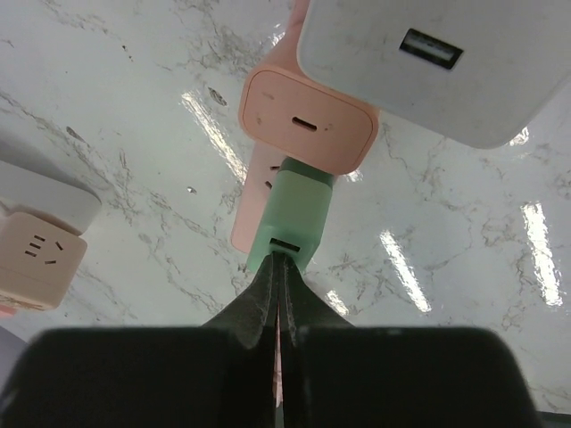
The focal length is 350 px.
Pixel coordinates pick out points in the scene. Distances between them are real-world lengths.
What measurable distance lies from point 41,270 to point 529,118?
298 mm

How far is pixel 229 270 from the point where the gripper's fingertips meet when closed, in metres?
0.167

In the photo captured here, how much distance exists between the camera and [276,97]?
0.341ft

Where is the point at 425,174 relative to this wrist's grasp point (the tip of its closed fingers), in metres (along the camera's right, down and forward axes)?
(0.077, -0.042, 0.035)

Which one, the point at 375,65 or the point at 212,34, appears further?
the point at 212,34

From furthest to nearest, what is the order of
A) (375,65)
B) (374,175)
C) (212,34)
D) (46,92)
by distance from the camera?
(46,92), (374,175), (212,34), (375,65)

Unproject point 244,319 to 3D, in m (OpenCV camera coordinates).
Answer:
(-0.009, 0.025, 0.082)

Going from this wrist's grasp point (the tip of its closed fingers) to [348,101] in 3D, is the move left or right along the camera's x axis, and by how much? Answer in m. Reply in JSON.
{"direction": "right", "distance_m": 0.020}

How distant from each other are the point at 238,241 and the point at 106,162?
0.400 ft

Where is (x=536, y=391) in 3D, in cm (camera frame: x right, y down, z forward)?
(21.0, 14.7, 28.7)

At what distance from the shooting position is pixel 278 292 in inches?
4.05

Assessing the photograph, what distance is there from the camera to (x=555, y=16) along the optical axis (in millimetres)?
63

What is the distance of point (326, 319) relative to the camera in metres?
0.082

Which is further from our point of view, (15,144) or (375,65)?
(15,144)

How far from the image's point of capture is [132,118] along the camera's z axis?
0.222 m

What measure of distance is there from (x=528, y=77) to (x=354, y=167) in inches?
2.06

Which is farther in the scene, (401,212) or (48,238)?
(48,238)

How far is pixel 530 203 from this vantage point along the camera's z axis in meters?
0.177

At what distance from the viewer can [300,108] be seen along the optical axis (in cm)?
10.4

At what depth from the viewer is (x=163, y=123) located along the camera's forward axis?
21.7cm

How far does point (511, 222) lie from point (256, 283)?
15.4 cm

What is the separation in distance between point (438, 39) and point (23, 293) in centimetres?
28.9

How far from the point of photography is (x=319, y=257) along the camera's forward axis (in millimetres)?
257

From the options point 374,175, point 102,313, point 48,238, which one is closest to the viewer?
point 374,175

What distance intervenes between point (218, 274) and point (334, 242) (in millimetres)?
126

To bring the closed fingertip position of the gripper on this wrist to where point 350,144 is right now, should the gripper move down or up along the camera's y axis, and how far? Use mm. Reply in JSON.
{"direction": "up", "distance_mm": 42}

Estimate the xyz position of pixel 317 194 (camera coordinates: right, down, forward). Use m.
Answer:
(0.014, -0.008, 0.148)
